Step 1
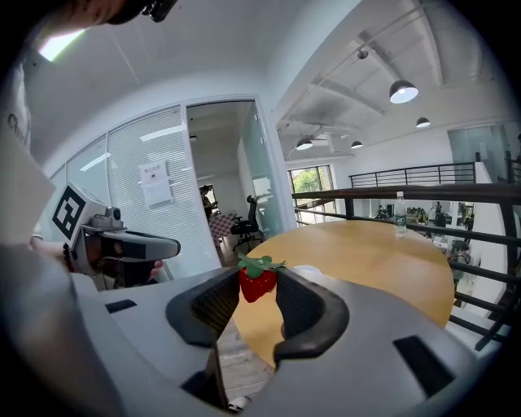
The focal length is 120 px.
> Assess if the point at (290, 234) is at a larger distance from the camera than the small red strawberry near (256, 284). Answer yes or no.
Yes
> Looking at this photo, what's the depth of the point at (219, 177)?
Around 422.2 cm.
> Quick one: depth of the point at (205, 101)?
It's 118.3 cm away.
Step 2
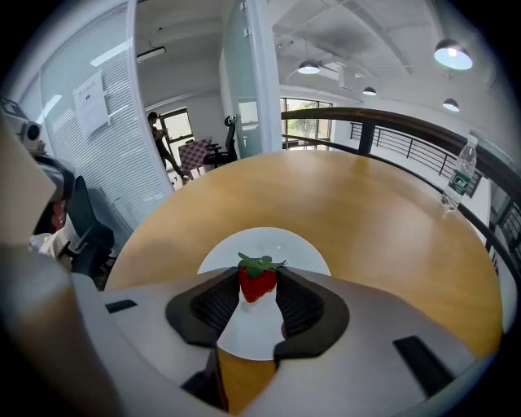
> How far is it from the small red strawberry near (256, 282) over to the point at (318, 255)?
~8.6 cm
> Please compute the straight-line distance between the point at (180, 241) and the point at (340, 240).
Estimated: 26.4 cm.
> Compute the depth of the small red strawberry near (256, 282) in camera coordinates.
Approximately 9.8 cm.
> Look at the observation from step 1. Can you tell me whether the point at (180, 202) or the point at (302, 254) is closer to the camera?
The point at (302, 254) sits closer.
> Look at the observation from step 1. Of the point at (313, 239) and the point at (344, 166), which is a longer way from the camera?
That's the point at (344, 166).
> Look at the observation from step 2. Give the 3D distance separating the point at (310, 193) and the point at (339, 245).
Best guess: 13.9 cm.
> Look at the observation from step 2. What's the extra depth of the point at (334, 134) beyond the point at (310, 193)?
I'd say 436.6 cm.
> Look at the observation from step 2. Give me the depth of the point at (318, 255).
I'd estimate 13.8 cm.
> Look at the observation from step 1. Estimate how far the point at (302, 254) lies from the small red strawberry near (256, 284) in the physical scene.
Estimated: 58.5 cm.
